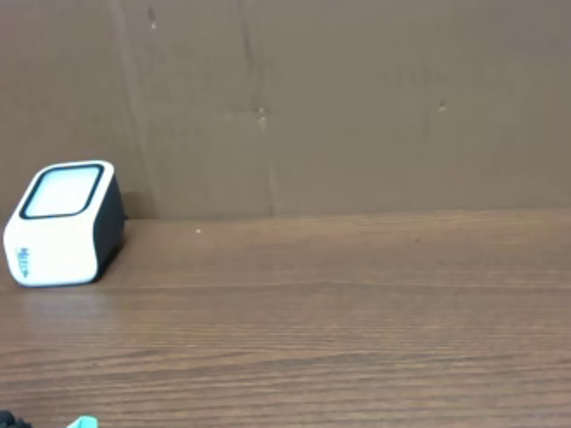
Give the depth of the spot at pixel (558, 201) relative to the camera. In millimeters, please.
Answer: 585 millimetres
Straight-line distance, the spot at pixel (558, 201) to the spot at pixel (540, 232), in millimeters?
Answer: 67 millimetres
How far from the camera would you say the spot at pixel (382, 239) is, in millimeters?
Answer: 573 millimetres
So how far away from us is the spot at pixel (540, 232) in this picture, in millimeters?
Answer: 541 millimetres
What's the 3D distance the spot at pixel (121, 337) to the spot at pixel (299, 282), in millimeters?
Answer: 160 millimetres
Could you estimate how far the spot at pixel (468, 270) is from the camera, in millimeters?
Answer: 492 millimetres
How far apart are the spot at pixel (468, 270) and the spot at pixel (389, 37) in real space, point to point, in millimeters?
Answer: 244 millimetres
